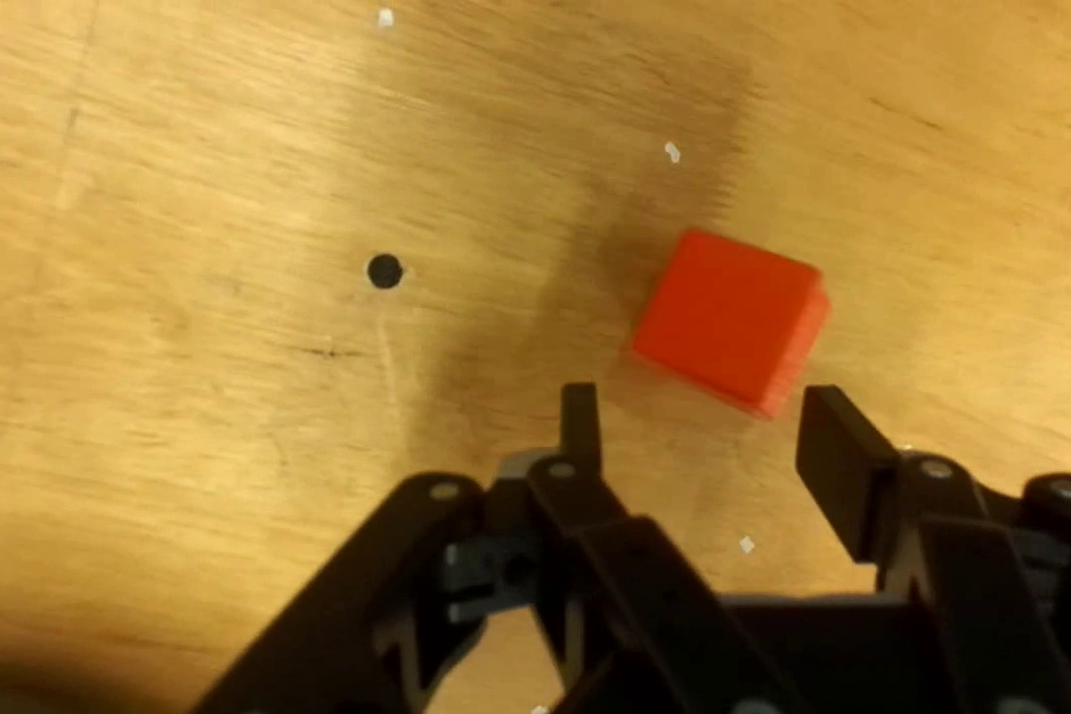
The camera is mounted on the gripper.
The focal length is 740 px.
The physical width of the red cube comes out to 43 mm.
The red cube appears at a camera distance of 186 mm.
